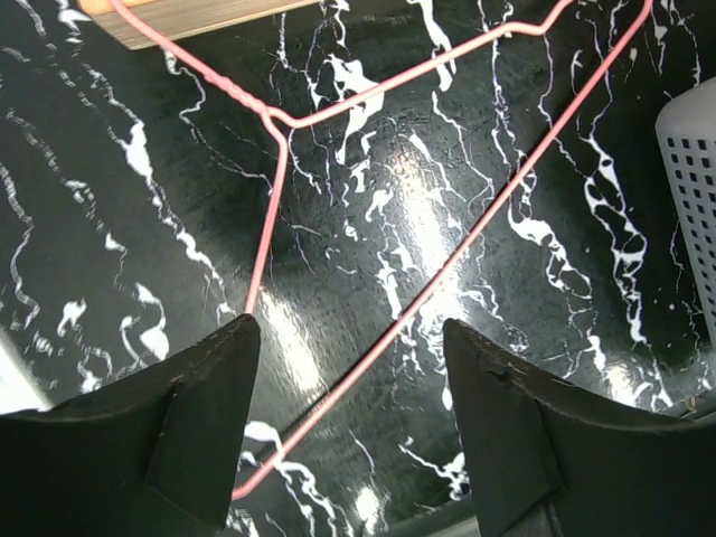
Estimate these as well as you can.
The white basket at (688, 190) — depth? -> Estimated at 25.2 cm.
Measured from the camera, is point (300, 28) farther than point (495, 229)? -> No.
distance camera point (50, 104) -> Approximately 22.3 cm.
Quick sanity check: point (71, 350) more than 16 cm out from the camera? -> Yes.
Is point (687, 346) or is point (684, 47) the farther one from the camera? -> Point (687, 346) lies farther out.
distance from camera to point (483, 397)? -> Roughly 10.1 cm.
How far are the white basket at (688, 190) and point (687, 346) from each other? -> It comes to 13.4 cm.
